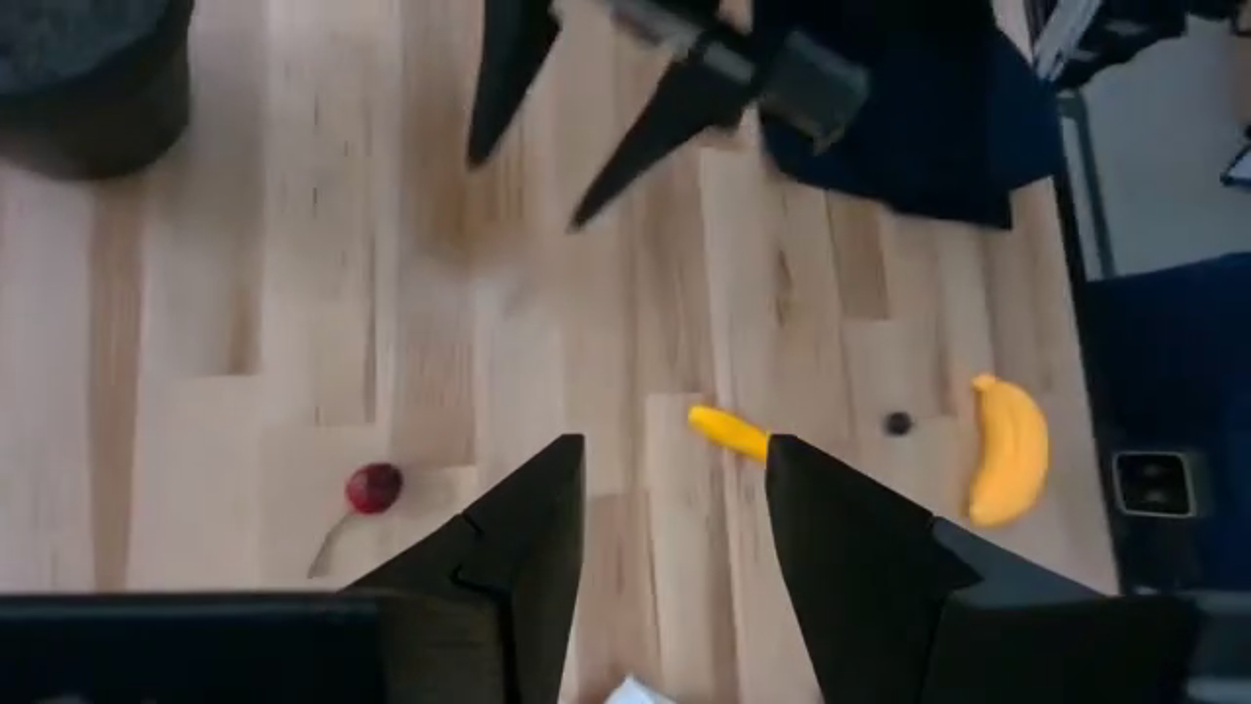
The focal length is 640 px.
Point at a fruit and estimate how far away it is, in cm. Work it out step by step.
Pixel: (1009, 480)
Endpoints: (1006, 520), (1013, 383)
Apparent size = √((1013 − 1006)² + (520 − 383)²) = 137 px
Real size ≈ 8.8 cm
Distance = focal length × real size / apparent size = 640 × 8.8 / 137 = 41.1 cm
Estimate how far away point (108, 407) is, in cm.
24.8
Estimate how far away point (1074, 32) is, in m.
0.49
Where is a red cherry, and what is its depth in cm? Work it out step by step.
Pixel: (376, 482)
Endpoints: (374, 464), (374, 513)
Apparent size = 513 − 464 = 49 px
Real size ≈ 2.0 cm
Distance = focal length × real size / apparent size = 640 × 2.0 / 49 = 26.1 cm
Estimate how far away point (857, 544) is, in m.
0.07
